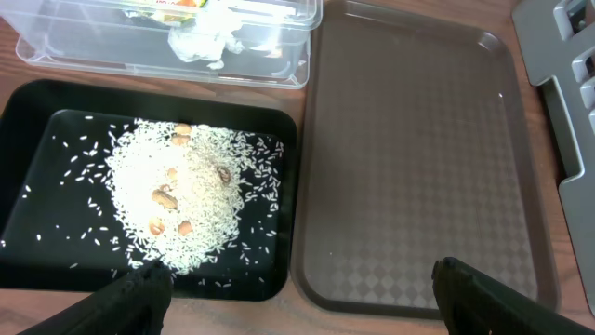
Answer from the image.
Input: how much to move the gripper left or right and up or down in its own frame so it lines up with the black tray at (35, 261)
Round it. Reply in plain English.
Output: In the tool frame, pointing the fingers straight at the black tray at (35, 261) calls for a shift of 24 cm to the left and 12 cm down.
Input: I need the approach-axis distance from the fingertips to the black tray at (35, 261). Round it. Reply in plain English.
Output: The forward distance from the fingertips along the approach axis to the black tray at (35, 261) is 13 cm.
